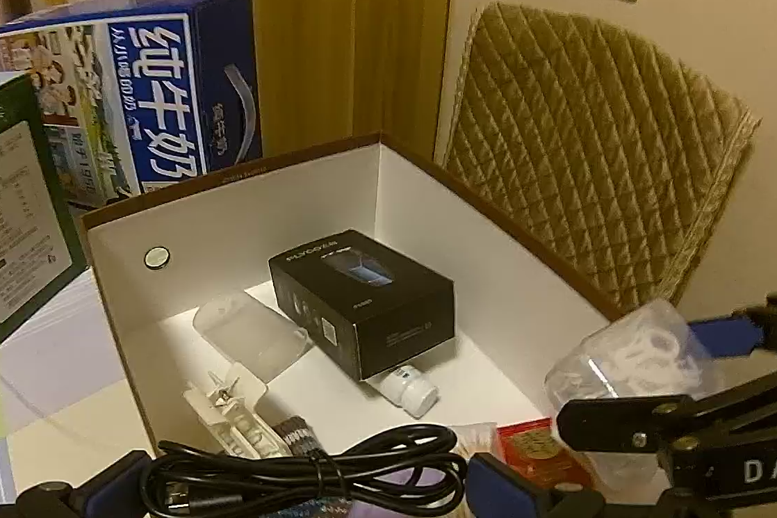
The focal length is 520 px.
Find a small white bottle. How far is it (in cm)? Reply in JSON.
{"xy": [407, 388], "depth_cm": 33.3}
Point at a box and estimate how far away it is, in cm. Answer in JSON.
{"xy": [149, 93], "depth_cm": 39.0}
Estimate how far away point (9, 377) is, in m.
0.371
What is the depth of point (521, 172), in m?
0.666
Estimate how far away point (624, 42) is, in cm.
46.3
